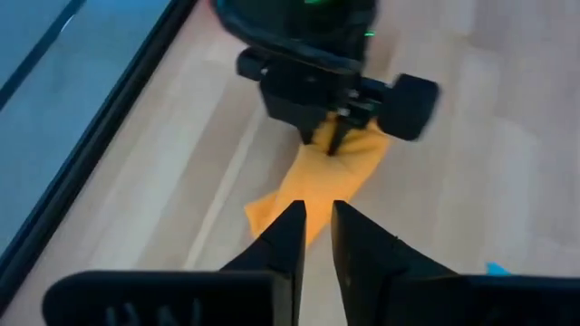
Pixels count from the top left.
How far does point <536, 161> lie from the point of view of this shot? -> 33.1 cm
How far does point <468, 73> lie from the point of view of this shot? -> 37.3 cm
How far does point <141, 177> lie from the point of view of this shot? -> 32.7 cm
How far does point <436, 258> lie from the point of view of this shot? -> 29.7 cm
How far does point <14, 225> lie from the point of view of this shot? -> 109.6 cm
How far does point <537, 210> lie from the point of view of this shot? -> 31.3 cm
